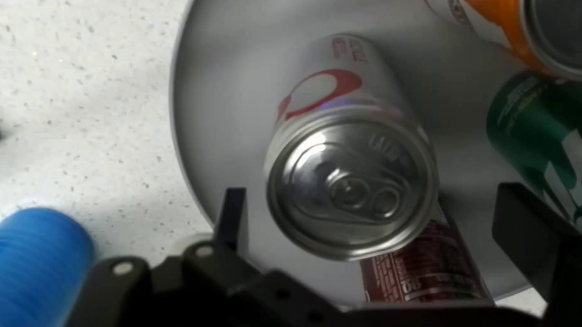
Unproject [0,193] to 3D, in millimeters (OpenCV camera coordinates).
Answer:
(-176, 18, 278)

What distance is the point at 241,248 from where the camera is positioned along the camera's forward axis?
0.133 meters

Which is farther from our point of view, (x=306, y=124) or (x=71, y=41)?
(x=71, y=41)

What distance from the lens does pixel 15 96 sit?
24.8cm

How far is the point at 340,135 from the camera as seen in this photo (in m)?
0.139

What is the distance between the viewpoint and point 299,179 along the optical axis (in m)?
0.145

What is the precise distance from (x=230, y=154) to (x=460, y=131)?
0.422 feet

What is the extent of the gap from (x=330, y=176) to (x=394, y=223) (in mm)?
26

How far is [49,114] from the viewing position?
0.829ft

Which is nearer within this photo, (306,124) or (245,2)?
(306,124)

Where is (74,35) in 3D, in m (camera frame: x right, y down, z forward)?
(-0.110, -0.065, 0.232)

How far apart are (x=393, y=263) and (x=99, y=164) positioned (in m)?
0.173

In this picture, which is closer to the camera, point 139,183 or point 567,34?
point 567,34

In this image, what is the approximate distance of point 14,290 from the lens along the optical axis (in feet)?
0.728

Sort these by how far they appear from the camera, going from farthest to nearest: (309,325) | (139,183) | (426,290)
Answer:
(139,183), (426,290), (309,325)

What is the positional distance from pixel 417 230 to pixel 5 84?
224 millimetres

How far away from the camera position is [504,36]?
0.141m

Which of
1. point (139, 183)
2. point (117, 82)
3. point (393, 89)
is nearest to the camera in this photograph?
point (393, 89)

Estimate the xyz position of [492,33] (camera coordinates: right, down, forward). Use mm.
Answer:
(65, -42, 151)

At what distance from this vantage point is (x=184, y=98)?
0.247 meters

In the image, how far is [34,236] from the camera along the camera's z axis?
0.256 meters

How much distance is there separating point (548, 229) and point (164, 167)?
0.661 ft

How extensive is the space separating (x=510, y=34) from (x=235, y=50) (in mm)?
136
